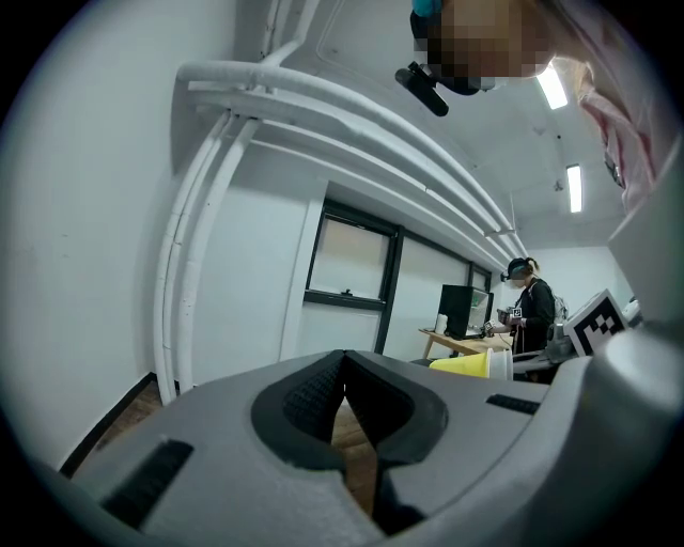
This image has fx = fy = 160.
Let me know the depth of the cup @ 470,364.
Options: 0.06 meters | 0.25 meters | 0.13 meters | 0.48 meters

0.13 meters

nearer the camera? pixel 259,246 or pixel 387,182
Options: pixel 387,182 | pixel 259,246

pixel 259,246

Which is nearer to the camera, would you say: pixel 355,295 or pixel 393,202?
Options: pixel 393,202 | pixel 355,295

pixel 393,202

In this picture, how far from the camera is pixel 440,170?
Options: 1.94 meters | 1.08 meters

1.08 meters

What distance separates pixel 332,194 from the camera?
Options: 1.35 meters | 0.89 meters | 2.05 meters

1.35 meters

